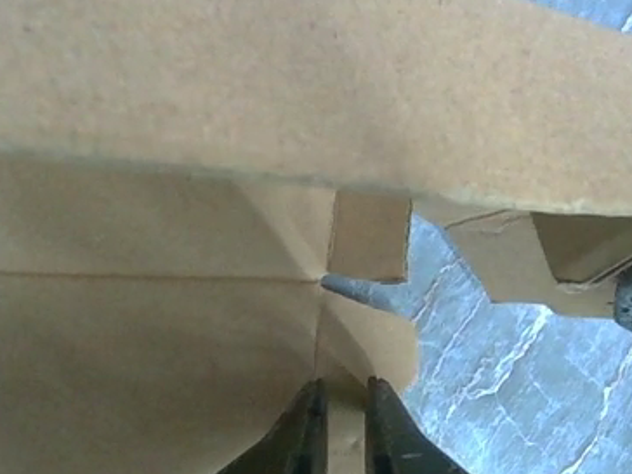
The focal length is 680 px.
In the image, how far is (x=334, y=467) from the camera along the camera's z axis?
0.494 ft

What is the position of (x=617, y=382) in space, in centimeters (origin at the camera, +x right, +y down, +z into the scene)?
(9.1, 4.4, 19.7)

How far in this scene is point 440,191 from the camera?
6.0 cm

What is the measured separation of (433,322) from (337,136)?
0.118m

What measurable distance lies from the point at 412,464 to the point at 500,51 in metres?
0.056

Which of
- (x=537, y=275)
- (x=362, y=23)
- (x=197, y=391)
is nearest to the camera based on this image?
(x=362, y=23)

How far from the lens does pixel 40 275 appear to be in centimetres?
12.8

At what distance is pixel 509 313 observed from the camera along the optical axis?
0.589ft

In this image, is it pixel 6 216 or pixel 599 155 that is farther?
pixel 6 216

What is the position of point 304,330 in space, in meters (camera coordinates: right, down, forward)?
(-0.002, 0.021, 0.150)

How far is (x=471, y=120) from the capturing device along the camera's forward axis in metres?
0.064

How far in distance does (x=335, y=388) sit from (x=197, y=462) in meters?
0.035

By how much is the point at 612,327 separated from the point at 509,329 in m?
0.041

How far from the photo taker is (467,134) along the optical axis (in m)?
0.064

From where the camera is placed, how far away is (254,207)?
5.78 inches

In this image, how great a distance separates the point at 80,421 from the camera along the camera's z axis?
0.129 metres

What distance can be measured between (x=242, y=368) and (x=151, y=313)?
0.88 inches

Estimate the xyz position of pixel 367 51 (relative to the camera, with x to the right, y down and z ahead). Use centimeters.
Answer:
(0.5, -1.6, 6.2)

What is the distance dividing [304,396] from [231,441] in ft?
0.071

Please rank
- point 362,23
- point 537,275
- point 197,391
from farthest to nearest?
point 197,391, point 537,275, point 362,23

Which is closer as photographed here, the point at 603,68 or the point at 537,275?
the point at 603,68

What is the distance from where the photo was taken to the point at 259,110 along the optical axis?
0.182ft

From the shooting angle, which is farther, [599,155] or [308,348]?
[308,348]
